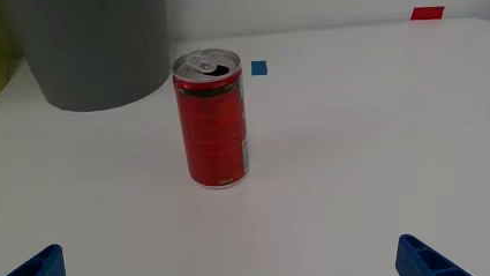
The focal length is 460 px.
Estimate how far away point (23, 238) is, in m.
0.34
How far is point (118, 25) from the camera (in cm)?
45.4
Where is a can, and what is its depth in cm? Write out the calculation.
Location: (211, 119)
Edges: (204, 50), (218, 186)
Span in the image = √((218 − 204)² + (186 − 50)²) = 137 px
Real span ≈ 10.8 cm
Depth = focal length × real span ÷ span in the image = 460 × 10.8 ÷ 137 = 36.3 cm
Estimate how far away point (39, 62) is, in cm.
47.4
